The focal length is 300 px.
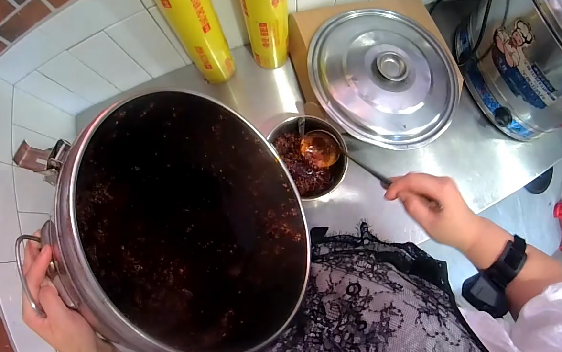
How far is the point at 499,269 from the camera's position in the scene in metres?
0.262

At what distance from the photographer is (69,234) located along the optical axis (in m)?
0.167

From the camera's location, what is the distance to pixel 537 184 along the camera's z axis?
123.0 centimetres

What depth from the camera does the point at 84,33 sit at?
428 millimetres

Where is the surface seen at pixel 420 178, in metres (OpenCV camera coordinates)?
(0.165, 0.005, 0.321)

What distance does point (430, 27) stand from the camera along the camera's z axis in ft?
1.941

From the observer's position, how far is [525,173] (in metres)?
0.621

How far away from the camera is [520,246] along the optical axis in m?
0.261

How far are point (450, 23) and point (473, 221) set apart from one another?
0.693 meters

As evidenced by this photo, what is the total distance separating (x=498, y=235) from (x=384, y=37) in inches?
18.77

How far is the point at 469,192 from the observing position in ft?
2.143

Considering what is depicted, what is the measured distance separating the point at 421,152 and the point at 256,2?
20.14 inches

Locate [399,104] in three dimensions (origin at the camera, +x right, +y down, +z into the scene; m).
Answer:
(0.238, -0.140, 0.540)

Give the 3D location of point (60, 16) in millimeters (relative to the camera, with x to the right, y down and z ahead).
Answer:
(-392, -276, 353)

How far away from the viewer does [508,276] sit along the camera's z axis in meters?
0.254
